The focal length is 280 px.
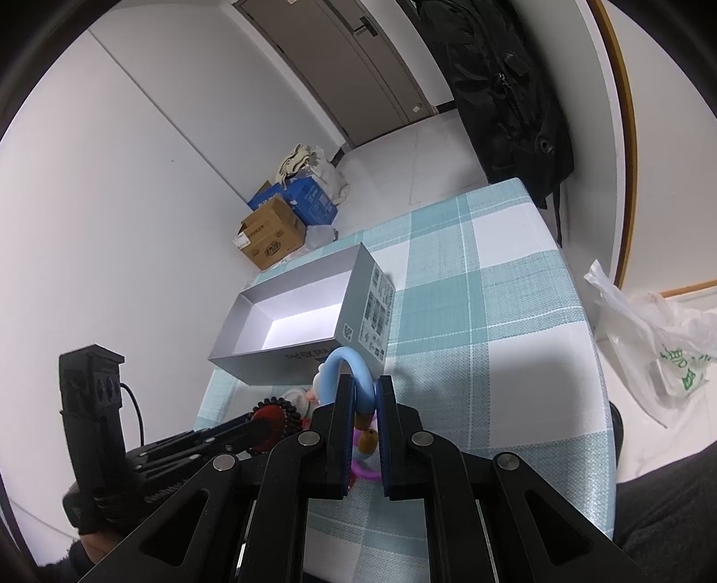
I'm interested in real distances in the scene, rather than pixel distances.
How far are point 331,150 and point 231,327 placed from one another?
238.2 cm

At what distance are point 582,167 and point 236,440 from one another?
55.9cm

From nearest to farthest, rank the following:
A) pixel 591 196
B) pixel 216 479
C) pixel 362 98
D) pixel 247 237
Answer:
1. pixel 216 479
2. pixel 591 196
3. pixel 247 237
4. pixel 362 98

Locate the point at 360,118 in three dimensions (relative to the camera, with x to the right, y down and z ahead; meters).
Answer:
(0.012, -1.571, 2.176)

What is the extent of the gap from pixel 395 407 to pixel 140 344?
1.08 metres

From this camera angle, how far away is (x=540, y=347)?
15.1cm

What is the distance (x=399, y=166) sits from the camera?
1.58 meters

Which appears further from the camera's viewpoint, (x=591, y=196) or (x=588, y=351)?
(x=591, y=196)

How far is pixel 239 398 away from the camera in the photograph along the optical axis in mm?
293

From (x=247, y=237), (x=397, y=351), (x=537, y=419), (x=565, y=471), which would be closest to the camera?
(x=565, y=471)

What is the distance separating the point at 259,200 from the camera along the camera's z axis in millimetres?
1333

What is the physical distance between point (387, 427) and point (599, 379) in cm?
13.8

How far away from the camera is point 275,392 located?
0.876ft

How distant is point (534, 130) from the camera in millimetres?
298

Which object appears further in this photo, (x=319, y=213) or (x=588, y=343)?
(x=319, y=213)

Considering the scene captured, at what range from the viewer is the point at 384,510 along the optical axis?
0.14 m

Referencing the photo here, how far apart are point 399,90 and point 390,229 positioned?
7.441 ft

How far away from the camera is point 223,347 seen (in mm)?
285

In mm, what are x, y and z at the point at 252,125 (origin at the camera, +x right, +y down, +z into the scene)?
(-685, -1084, 1477)

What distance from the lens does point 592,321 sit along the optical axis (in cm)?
43.6

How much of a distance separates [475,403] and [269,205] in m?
1.18

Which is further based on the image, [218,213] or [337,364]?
[218,213]

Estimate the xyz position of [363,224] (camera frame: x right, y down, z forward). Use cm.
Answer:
(2.4, -32.3, 131.6)
